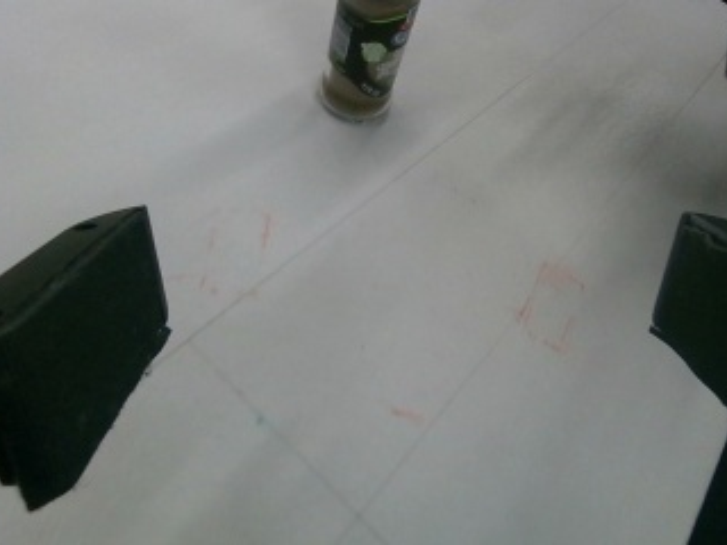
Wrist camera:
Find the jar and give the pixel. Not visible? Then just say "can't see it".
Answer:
364,62
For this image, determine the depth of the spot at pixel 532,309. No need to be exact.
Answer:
The spot at pixel 532,309 lies at roughly 24 centimetres from the camera.
